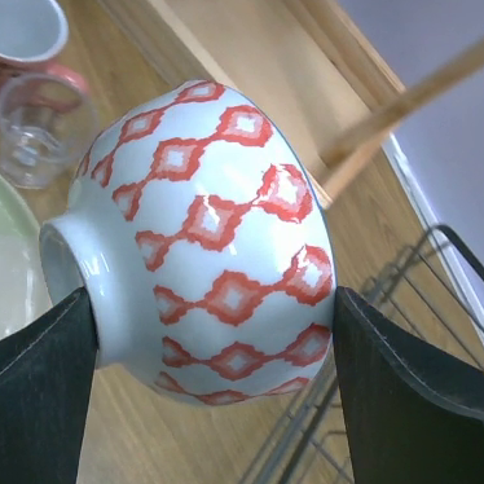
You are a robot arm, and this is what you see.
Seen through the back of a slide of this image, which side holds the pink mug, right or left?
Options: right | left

right

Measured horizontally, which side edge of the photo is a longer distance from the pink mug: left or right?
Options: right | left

right

